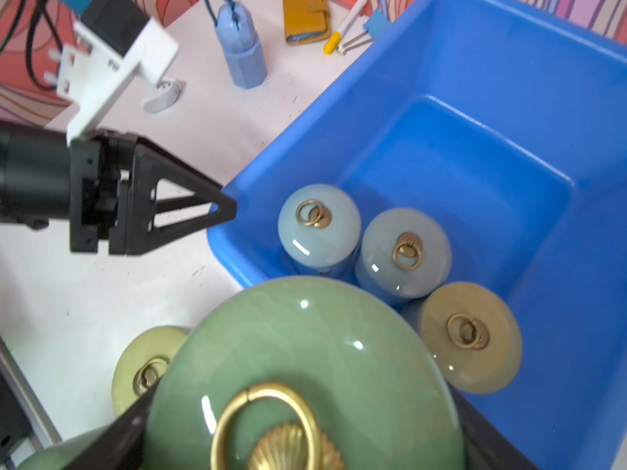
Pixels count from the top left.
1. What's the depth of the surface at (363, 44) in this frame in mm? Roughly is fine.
458 millimeters
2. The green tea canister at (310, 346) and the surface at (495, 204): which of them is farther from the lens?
the surface at (495, 204)
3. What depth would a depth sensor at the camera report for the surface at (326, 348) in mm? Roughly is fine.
61 millimeters
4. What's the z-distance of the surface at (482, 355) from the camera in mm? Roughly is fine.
213 millimeters
